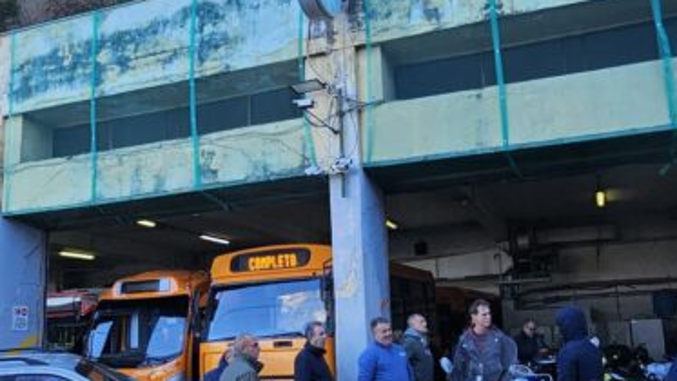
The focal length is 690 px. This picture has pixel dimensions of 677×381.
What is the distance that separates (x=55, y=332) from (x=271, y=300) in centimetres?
704

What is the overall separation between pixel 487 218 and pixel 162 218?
8.33 m

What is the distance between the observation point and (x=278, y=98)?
11162mm

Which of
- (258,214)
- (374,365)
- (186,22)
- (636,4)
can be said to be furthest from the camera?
(258,214)

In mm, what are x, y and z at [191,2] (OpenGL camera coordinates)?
(-2300, 2904, -10924)

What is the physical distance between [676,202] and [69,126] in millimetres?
14106

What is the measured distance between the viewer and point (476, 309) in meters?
7.47

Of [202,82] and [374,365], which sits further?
[202,82]

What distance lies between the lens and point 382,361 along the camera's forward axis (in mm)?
7149

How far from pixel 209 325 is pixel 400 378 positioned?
3494mm

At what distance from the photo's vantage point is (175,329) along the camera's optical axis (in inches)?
422

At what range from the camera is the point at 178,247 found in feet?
61.8

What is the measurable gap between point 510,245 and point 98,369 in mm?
13601

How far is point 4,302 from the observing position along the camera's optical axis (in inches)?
440

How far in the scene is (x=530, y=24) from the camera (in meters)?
9.54

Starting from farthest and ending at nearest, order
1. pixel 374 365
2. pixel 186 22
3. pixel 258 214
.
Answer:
pixel 258 214 → pixel 186 22 → pixel 374 365

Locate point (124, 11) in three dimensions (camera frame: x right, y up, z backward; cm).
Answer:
(-350, 289, -1140)

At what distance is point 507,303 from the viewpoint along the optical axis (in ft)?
65.8

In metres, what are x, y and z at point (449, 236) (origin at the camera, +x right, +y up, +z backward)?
(3.19, -1.37, -20.23)

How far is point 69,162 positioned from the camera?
11033 millimetres

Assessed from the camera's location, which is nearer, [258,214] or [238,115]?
[238,115]

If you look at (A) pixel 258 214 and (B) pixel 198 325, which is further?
(A) pixel 258 214

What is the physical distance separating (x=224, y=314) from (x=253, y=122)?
3344 millimetres
